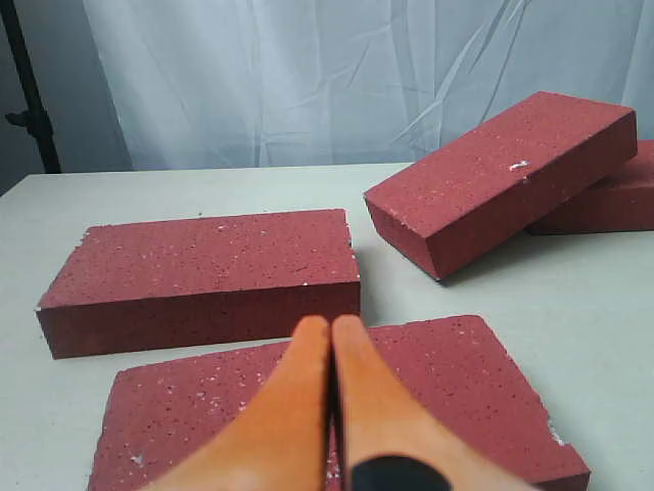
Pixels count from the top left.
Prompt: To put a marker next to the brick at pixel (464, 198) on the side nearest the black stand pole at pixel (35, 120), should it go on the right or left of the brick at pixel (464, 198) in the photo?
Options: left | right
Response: left

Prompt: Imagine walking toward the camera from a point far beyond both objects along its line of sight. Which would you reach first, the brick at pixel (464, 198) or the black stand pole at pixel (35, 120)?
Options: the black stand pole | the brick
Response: the black stand pole

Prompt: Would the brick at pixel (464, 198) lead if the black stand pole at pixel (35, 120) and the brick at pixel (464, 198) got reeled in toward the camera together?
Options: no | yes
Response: yes

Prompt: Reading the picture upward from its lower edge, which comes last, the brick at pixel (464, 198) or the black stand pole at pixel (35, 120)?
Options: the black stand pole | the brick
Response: the black stand pole

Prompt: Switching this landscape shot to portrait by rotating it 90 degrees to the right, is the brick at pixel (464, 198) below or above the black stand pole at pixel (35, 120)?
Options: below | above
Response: below

